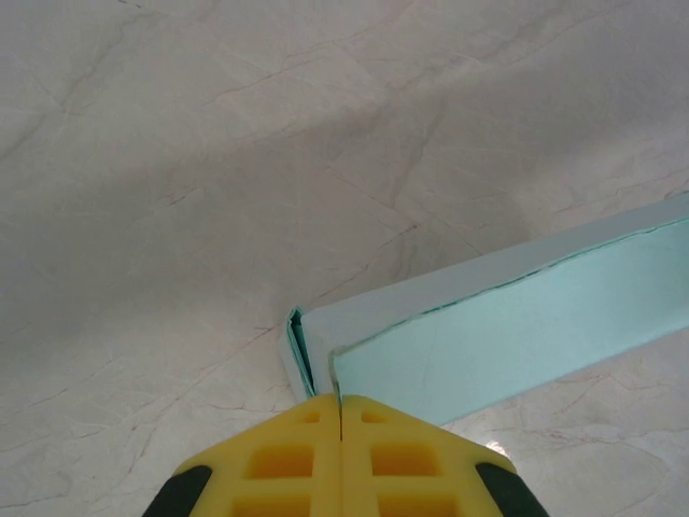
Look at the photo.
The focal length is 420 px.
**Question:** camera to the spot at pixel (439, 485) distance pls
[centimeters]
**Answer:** 5.8

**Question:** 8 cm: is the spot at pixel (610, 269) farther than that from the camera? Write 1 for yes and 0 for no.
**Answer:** 1

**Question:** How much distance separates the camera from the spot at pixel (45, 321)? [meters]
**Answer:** 0.195

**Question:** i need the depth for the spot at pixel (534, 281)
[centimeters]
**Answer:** 12.7

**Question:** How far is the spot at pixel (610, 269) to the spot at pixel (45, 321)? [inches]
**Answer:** 9.2

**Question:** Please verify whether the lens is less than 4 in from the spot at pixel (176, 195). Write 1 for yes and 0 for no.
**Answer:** 0

